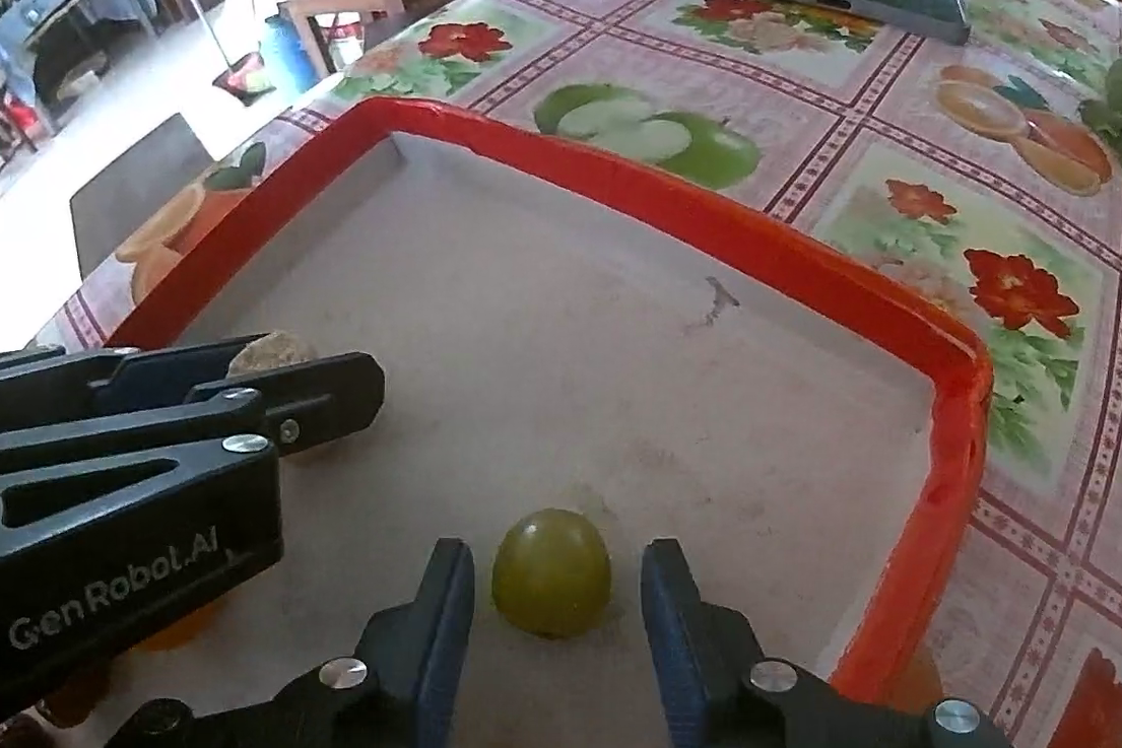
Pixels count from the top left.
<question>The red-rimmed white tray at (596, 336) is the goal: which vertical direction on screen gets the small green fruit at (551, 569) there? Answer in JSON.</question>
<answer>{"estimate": "up"}</answer>
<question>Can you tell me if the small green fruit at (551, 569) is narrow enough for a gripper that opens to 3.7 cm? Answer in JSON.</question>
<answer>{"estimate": true}</answer>
